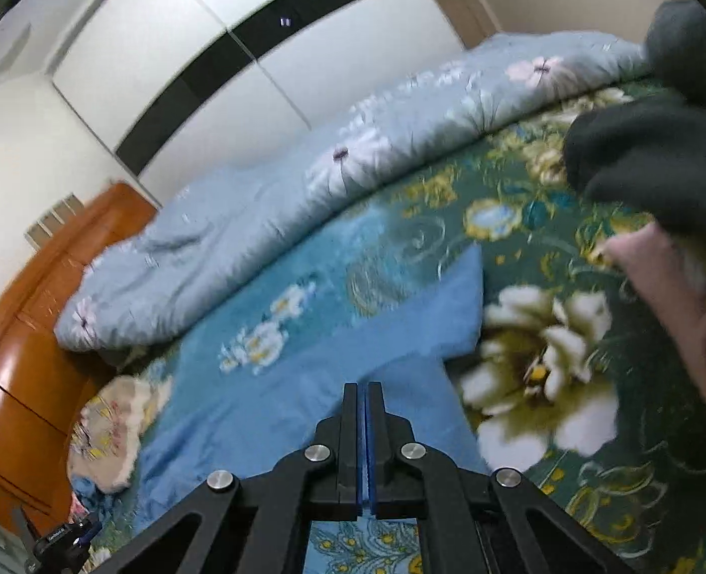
Depth-wise, which is further back, point 306,90 or point 569,433? Tell me briefly.
I think point 306,90.
Given point 221,437 and point 253,356, return the one closer to the camera. Tell me briefly.
Point 221,437 is the nearer one.
point 500,125 further from lens than point 452,411
Yes.
For this image, is point 131,451 less than 100 centimetres away from the camera?
Yes.
Please determine how far apart point 253,356 and point 569,433 are. Answer in centimeters. Tell me briefly.
Straight line: 42.2 centimetres.
How far are point 131,451 and point 306,90 from each other? Answer in centimeters. Tell me briefly.
About 172.4 centimetres apart.
